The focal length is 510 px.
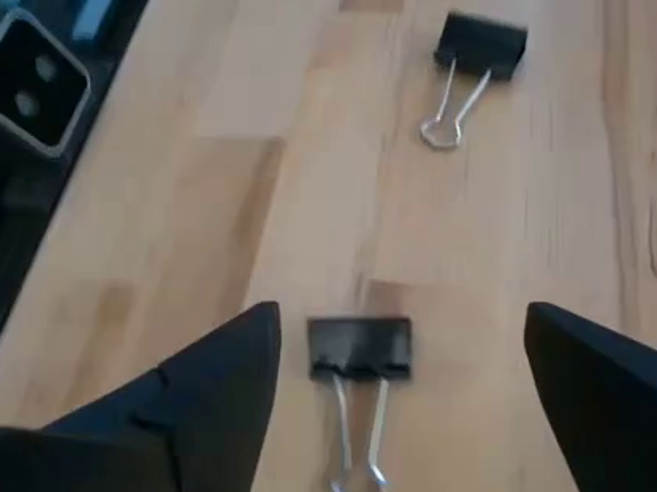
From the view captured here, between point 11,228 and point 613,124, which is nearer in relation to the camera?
point 613,124

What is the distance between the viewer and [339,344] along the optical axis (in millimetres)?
169

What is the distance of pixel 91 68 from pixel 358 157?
0.14 m

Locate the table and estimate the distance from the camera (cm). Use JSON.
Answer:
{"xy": [542, 234], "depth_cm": 17.3}

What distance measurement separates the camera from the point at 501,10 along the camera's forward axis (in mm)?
214

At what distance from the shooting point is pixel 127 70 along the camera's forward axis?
0.809 feet

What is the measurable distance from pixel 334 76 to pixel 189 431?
183 millimetres

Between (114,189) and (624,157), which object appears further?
(114,189)

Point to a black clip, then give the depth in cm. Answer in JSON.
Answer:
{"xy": [360, 350], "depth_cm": 16.6}

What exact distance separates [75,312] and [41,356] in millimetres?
19

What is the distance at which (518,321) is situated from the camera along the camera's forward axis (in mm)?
164

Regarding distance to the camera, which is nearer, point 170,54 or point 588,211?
point 588,211

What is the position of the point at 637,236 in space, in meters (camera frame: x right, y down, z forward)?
(0.104, -0.003, 0.165)

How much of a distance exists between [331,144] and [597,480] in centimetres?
15.4

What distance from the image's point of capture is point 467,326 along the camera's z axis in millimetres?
166

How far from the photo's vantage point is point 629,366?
0.07 metres

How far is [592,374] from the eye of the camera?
79 millimetres

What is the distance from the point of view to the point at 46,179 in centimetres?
22.2

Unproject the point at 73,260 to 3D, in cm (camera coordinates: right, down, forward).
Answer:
(-10.1, 0.6, 21.0)
